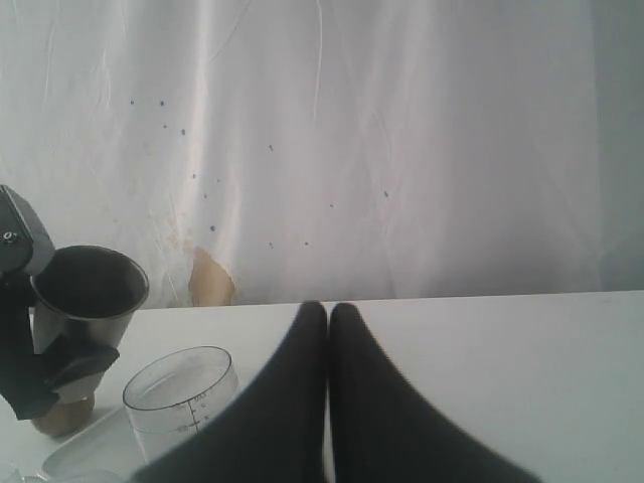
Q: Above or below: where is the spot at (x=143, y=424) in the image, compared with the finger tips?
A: below
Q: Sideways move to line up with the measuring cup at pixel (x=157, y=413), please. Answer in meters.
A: left 0.134
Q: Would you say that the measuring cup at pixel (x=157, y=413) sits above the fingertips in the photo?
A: no
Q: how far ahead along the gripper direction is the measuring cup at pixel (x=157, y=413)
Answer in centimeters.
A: 23.3
